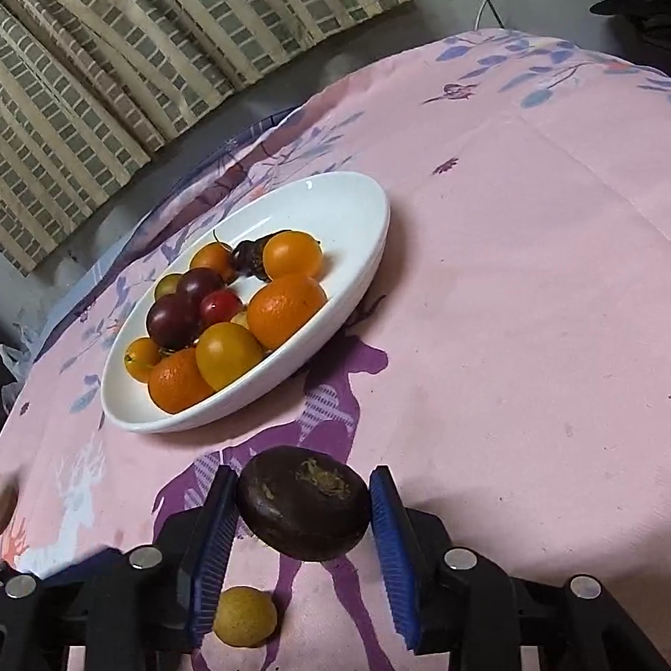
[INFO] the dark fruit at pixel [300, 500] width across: 3.8 cm
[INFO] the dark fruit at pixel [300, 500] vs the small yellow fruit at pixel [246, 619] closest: The dark fruit
